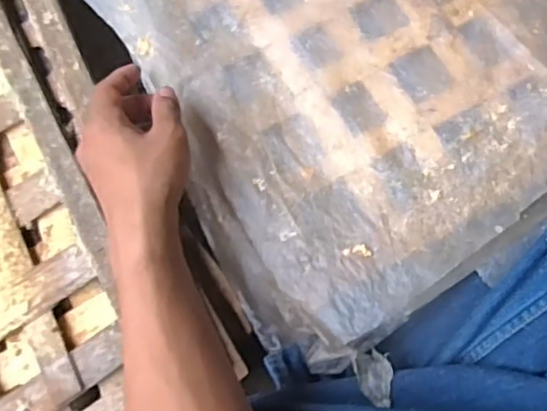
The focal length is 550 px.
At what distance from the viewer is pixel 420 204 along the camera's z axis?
16.88 inches

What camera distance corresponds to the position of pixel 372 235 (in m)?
0.429

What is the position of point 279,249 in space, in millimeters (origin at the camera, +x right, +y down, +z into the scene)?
(8, 32, 444)

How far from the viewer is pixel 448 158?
0.431m

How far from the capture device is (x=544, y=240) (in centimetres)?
40.3

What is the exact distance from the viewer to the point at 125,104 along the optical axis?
18.78 inches

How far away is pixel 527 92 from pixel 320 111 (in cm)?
17.6

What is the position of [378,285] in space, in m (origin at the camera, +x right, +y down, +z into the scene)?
(0.080, 0.059, 0.417)

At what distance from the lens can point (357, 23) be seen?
19.03 inches

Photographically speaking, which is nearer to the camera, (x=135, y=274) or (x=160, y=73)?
(x=135, y=274)

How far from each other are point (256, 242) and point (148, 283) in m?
0.102

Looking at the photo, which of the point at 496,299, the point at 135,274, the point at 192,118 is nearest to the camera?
the point at 135,274

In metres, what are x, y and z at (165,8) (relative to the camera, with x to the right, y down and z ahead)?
(-0.097, -0.182, 0.518)

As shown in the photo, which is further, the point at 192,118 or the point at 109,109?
the point at 192,118

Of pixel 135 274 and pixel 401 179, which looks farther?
pixel 401 179

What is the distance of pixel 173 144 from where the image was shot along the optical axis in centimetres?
42.6

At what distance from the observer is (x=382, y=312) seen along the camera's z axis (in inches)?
16.13

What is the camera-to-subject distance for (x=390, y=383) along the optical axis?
425mm

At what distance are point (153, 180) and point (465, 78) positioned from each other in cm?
25.9

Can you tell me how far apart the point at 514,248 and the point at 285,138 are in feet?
0.687

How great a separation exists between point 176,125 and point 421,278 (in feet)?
0.707

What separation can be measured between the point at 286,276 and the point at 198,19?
247 mm

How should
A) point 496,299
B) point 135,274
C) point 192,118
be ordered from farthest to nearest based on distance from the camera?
point 192,118
point 496,299
point 135,274
